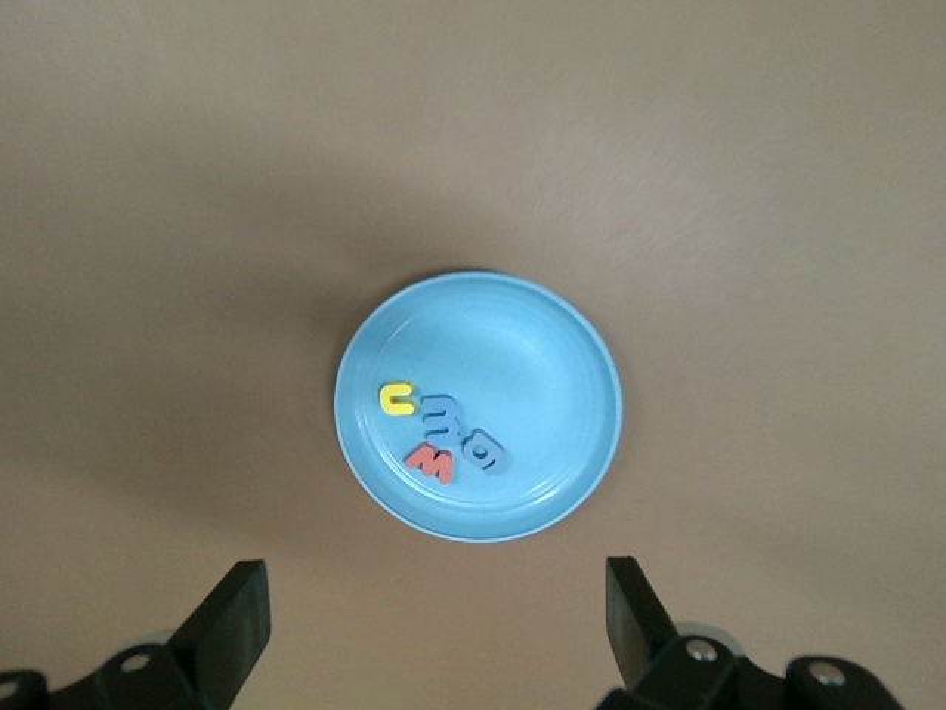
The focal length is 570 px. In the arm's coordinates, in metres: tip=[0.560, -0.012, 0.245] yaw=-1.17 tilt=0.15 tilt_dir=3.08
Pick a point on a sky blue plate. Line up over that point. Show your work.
Sky blue plate: pixel (491, 340)
Going straight down, the gripper lands at: (481, 354)
Error right in the picture ≈ 0.007 m
Error up in the picture ≈ 0.010 m
Picture right, in the arm's axes = (cos(yaw), sin(yaw)) = (cos(-1.17), sin(-1.17)) = (0.390, -0.921)
Picture up, in the arm's axes = (-sin(yaw), cos(yaw)) = (0.921, 0.390)
Move = error right · picture right + error up · picture up = 0.007 · (0.390, -0.921) + 0.010 · (0.921, 0.390) = (0.012, -0.003) m
New position = tip + move = (0.560, -0.012) + (0.012, -0.003) = (0.572, -0.015) m
Distance to move = √(0.012² + (-0.003)²) = 0.012 m
Lined up before the move (within 0.02 m)? 0.012 < 0.02, so yes
